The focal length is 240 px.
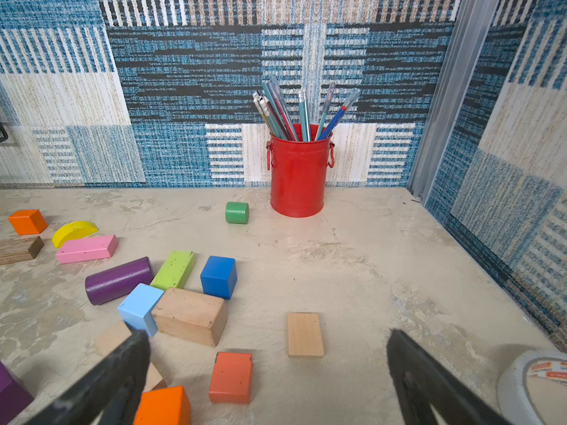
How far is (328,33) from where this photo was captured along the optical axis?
391mm

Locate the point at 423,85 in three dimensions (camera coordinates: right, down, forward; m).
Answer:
(0.240, -0.204, 0.432)

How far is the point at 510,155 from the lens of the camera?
1.099 ft

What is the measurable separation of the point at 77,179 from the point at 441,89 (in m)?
0.714

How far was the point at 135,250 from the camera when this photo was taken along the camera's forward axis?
31.8 centimetres

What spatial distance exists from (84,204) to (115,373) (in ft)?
1.479

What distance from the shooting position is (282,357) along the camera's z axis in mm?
215

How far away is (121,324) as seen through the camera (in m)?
0.216

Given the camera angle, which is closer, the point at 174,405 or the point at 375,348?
the point at 174,405

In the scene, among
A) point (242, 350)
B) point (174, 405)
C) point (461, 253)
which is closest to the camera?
point (174, 405)

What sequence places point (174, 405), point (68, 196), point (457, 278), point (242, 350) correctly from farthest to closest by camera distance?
point (68, 196), point (457, 278), point (242, 350), point (174, 405)

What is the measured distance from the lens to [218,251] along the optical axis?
32.1 cm

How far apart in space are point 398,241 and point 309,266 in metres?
0.140

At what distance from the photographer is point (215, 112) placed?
0.443 metres

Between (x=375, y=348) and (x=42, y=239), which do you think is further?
(x=42, y=239)

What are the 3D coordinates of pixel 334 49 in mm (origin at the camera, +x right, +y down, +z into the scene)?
(82, -249, 402)

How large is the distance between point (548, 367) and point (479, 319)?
0.056 m

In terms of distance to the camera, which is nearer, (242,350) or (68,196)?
(242,350)

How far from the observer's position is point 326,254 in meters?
0.326

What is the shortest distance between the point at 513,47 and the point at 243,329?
46.2cm

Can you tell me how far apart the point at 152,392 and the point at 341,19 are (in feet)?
1.603

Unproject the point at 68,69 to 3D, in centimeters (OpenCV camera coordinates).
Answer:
(-37.5, -23.2, 39.7)

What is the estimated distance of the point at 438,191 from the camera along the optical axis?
18.74 inches
